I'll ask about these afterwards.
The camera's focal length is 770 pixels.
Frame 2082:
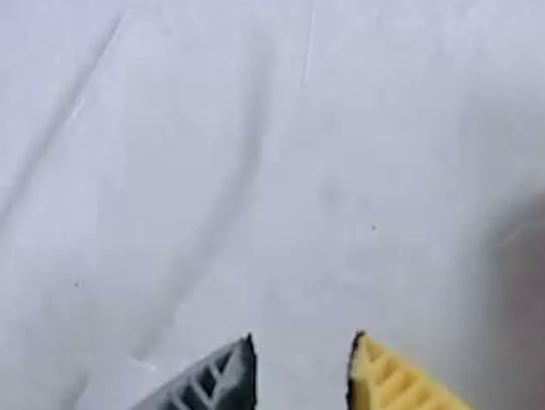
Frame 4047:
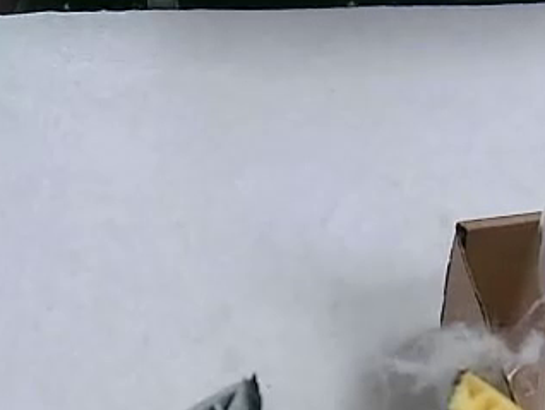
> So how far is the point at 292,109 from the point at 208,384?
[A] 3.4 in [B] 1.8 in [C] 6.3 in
C
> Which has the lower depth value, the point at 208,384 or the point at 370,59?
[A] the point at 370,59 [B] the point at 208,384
B
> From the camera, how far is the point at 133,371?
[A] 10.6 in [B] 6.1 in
A
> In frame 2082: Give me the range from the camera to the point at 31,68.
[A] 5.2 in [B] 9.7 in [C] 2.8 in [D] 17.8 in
B
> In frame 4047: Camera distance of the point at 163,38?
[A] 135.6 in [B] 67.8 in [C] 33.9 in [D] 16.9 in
D
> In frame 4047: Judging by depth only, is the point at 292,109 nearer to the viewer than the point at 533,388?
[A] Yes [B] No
B
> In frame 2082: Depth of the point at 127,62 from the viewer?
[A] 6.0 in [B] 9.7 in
B
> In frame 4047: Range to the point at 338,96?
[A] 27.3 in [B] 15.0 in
B
